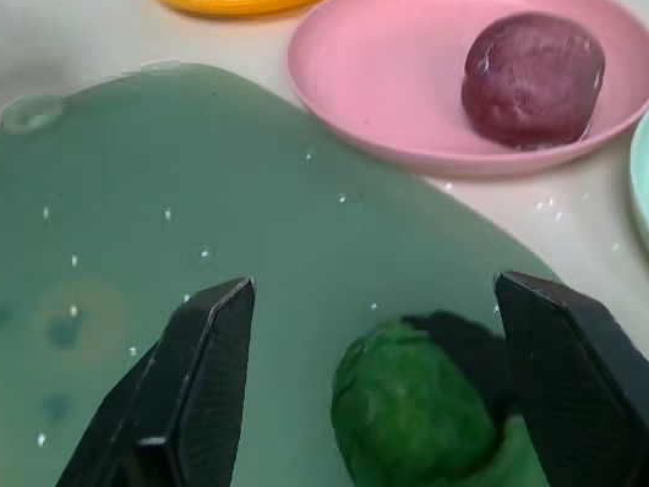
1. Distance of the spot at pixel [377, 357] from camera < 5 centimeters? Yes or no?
no
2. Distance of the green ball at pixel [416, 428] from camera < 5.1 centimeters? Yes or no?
no
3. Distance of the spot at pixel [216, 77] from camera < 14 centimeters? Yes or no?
no
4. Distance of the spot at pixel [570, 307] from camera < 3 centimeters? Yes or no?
no
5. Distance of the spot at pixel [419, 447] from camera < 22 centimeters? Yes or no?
yes
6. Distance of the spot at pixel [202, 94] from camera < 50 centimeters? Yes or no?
yes
